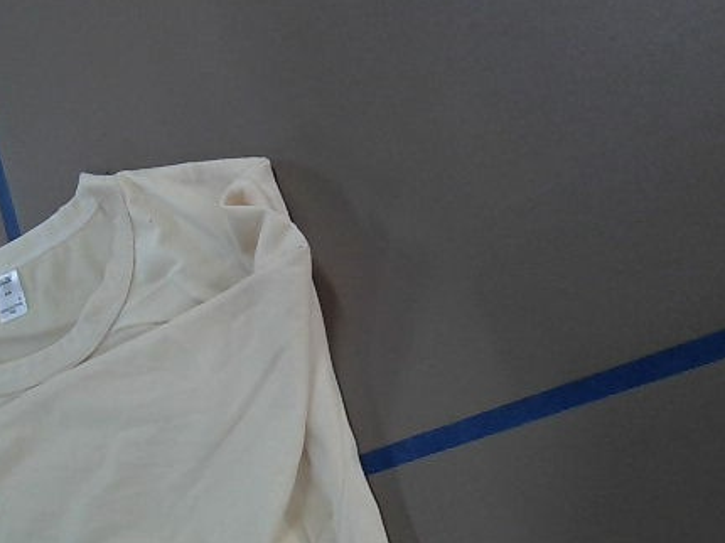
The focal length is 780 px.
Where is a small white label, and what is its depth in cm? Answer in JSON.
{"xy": [12, 304], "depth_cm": 43.5}
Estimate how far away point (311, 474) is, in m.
0.337
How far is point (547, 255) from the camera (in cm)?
31.4
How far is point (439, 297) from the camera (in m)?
0.333
